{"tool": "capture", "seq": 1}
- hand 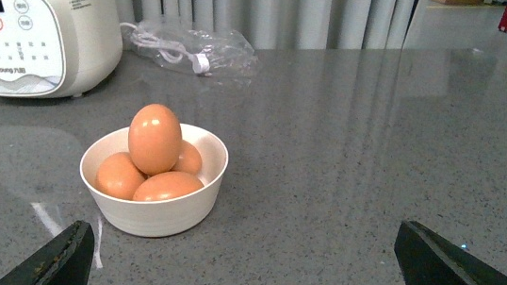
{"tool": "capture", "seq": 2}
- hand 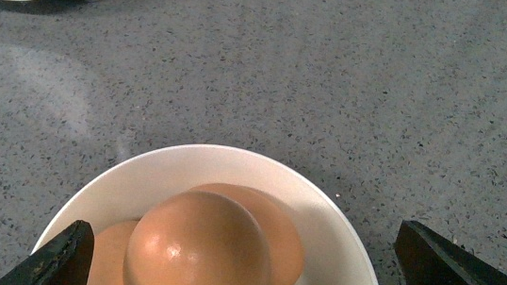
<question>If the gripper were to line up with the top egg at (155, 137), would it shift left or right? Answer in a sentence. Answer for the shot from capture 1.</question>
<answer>The side of the gripper that the top egg at (155, 137) is on is the left.</answer>
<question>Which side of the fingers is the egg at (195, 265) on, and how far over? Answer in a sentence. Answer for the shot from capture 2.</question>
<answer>Laterally, the egg at (195, 265) lies away from the gripper tips by 1.0 centimetres to the left.</answer>
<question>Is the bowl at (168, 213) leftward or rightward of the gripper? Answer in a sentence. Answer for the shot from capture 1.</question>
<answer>Relative to the end effector, the bowl at (168, 213) falls on the left.</answer>
